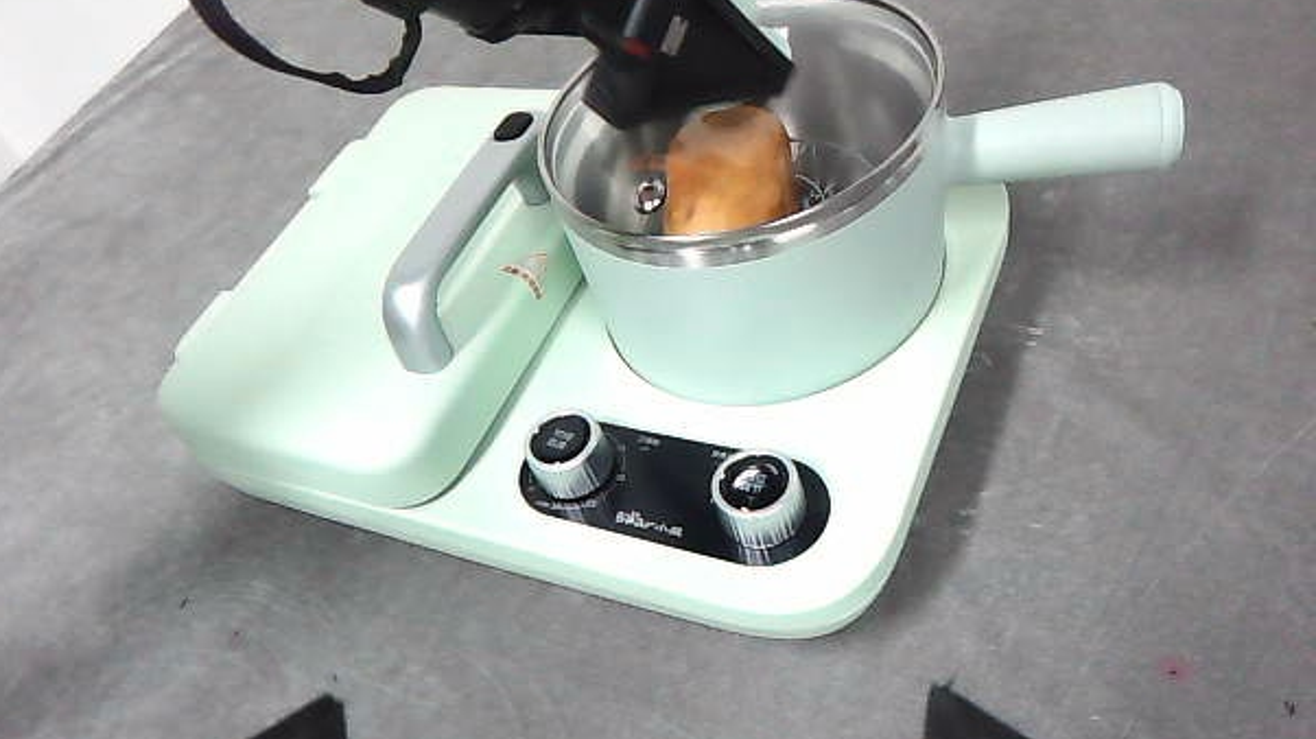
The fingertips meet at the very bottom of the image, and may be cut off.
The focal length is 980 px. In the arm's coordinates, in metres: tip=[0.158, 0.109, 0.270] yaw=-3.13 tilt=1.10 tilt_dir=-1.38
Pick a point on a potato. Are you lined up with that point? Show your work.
Potato: pixel (726, 167)
Where the gripper would land if lowered vertically: below the picture
Error right in the picture ≈ 0.001 m
Error up in the picture ≈ 0.279 m
Picture right, in the arm's axes = (cos(yaw), sin(yaw)) = (cos(-3.13), sin(-3.13)) = (-1.000, -0.012)
Picture up, in the arm's axes = (-sin(yaw), cos(yaw)) = (0.012, -1.000)
Move = error right * picture right + error up * picture up = 0.001 * (-1.000, -0.012) + 0.279 * (0.012, -1.000) = (0.002, -0.279) m
Goal = tip + move = (0.158, 0.109) + (0.002, -0.279) = (0.160, -0.170) m
Distance to move = sqrt(0.002^2 + (-0.279)^2) = 0.279 m
Lined up (within 0.02 m)? 0.279 >= 0.02, so no
